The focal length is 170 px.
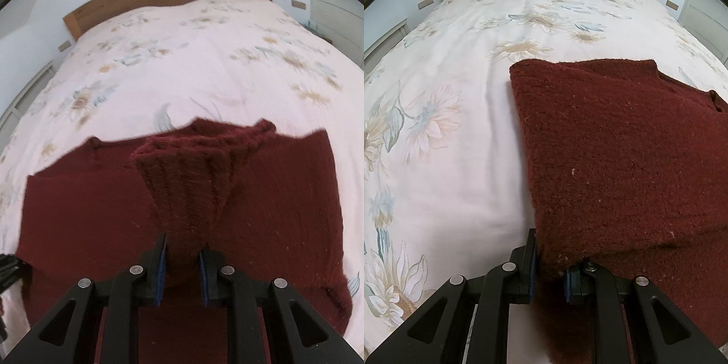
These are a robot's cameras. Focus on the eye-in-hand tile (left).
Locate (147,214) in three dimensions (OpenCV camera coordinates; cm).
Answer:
(-3.6, 3.4, 17.7)

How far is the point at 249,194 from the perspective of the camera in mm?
160

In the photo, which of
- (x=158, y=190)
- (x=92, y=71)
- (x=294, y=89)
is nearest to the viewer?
(x=158, y=190)

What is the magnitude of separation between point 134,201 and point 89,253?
0.277 feet

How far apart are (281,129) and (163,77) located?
0.839ft

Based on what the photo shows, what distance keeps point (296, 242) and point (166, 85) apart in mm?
325

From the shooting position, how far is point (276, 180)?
0.519 ft

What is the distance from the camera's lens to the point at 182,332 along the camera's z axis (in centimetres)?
11.2

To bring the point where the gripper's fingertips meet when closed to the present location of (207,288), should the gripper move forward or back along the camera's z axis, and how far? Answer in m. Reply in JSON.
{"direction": "back", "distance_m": 0.061}

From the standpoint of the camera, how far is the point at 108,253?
167 millimetres

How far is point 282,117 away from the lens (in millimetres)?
207

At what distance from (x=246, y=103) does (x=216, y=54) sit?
8.74 inches

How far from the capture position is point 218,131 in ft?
0.652

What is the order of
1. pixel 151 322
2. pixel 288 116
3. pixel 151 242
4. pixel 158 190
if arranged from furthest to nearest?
pixel 288 116
pixel 151 242
pixel 151 322
pixel 158 190

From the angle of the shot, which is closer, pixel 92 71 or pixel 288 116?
pixel 288 116

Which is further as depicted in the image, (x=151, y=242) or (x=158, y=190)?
(x=151, y=242)

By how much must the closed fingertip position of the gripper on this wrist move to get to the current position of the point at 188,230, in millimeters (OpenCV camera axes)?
(0, -18, -38)

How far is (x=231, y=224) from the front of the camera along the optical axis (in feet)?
0.494

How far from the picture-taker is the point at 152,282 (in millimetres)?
67

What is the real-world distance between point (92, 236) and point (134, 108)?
0.219m

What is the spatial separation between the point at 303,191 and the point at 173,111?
0.210 metres

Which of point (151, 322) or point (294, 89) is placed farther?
point (294, 89)

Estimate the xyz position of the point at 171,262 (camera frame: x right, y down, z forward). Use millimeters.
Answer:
(-7, 51, 100)

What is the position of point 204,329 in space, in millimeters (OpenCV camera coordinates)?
(20, 130, 111)

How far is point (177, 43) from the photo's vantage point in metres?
0.430

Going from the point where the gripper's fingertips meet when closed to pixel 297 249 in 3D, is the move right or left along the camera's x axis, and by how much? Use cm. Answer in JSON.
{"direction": "right", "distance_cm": 10.5}

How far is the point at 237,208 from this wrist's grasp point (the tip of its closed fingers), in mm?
61
